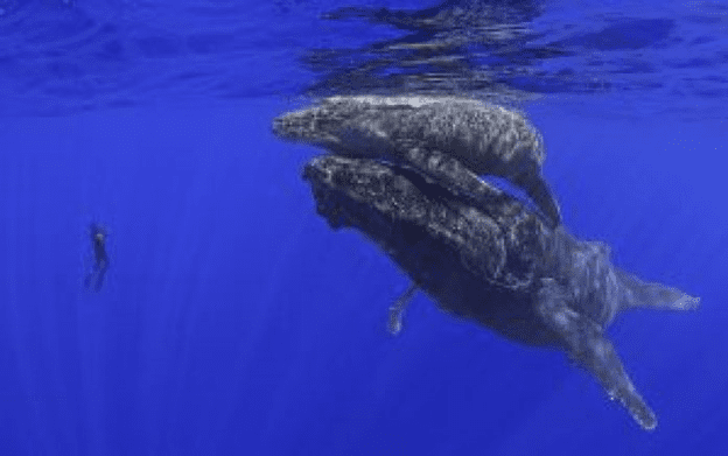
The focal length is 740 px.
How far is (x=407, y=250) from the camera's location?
331 inches

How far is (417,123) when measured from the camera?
26.0 ft

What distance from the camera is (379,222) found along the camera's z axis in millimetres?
8055

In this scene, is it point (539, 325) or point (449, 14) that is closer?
point (539, 325)

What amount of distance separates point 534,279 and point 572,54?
12529 mm

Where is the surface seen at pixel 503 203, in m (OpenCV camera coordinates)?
(1.63, -0.29, 8.65)

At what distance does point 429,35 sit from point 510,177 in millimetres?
9320

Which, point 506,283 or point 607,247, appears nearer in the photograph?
point 506,283

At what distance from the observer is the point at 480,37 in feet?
58.0

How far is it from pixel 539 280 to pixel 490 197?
5.71ft

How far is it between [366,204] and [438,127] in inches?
44.3

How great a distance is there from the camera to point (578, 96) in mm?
28703

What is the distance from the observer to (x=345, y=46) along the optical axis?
749 inches

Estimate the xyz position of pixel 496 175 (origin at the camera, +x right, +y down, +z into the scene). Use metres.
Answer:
(1.60, -0.63, 8.92)

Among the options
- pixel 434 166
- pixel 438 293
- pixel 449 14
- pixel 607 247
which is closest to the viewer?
pixel 434 166

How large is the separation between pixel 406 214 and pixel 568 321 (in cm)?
316

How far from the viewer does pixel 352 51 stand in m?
19.4

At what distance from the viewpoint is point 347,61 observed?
20.4 meters

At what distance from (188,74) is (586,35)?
14.8 meters

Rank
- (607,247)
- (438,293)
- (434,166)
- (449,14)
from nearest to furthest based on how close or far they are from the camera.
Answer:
1. (434,166)
2. (438,293)
3. (607,247)
4. (449,14)

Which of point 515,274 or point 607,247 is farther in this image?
point 607,247

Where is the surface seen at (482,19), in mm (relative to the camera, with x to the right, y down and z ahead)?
(2571, -4534, 16047)

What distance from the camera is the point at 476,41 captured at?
18.0 m
